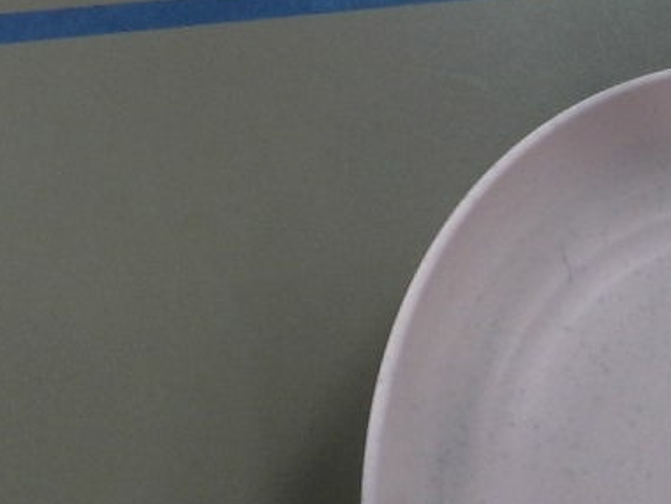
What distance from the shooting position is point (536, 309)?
0.667 ft

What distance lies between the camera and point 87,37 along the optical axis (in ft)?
0.740

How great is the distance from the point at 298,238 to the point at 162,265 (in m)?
0.035

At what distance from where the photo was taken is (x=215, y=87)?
8.86 inches

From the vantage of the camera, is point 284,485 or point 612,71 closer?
point 284,485

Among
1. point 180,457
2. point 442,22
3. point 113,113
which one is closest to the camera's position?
point 180,457

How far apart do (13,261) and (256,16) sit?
0.314ft

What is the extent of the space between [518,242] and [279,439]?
0.074m

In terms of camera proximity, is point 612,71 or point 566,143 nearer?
point 566,143

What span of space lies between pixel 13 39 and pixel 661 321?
0.189m

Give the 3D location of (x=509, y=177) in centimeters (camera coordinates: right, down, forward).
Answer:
(4.1, -1.8, 19.1)

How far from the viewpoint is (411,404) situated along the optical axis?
0.181 meters

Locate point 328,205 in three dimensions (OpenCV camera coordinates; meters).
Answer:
(-0.002, -0.012, 0.217)

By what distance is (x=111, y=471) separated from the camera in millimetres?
190

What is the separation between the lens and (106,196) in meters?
0.211

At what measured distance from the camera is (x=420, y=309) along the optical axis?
179 millimetres

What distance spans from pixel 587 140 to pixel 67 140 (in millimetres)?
134

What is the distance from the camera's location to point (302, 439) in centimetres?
19.7

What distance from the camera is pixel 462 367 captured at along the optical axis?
0.192 metres

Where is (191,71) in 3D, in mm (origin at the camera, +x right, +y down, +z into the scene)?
(-40, -50, 226)

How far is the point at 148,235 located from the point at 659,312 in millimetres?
132

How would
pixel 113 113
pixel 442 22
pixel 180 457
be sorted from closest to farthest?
pixel 180 457 < pixel 113 113 < pixel 442 22

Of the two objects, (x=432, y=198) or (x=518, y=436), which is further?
(x=432, y=198)
